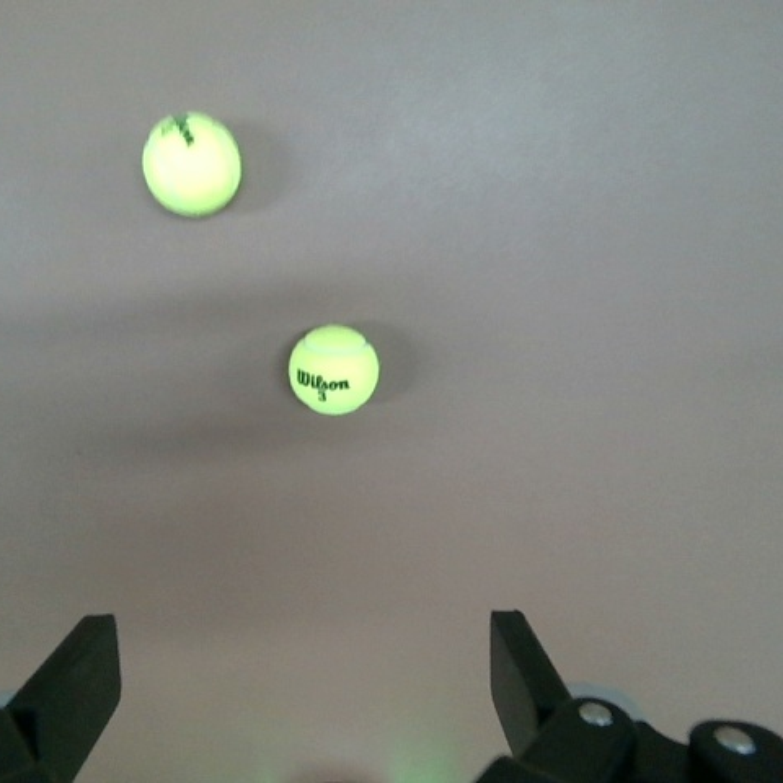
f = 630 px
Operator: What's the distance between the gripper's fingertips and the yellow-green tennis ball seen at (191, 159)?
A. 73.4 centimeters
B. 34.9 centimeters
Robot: B
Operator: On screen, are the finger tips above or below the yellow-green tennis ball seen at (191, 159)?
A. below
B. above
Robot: A
